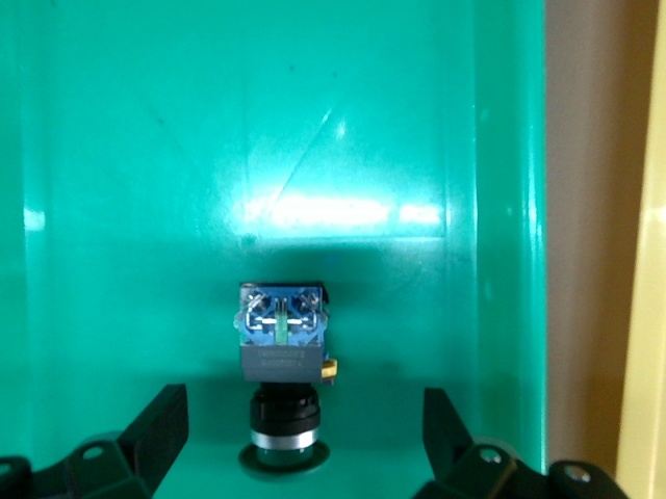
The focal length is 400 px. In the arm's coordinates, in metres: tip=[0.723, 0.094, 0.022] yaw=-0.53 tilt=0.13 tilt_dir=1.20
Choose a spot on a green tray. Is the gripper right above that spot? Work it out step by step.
Green tray: at (198, 148)
Spot straight below the gripper: (309, 397)
Error right in the image ~ -0.053 m
Error up in the image ~ 0.109 m
Image right, in the arm's axes = (cos(yaw), sin(yaw)) = (cos(-0.53), sin(-0.53)) = (0.863, -0.506)
Image up, in the arm's axes = (-sin(yaw), cos(yaw)) = (0.506, 0.863)
Move = error right * image right + error up * image up = -0.053 * (0.863, -0.506) + 0.109 * (0.506, 0.863) = (0.009, 0.121) m
Goal = tip + move = (0.723, 0.094) + (0.009, 0.121) = (0.732, 0.215) m
Length of the move = sqrt(0.009**2 + 0.121**2) = 0.121 m
Lined up (within 0.02 m)? 0.121 >= 0.02, so no
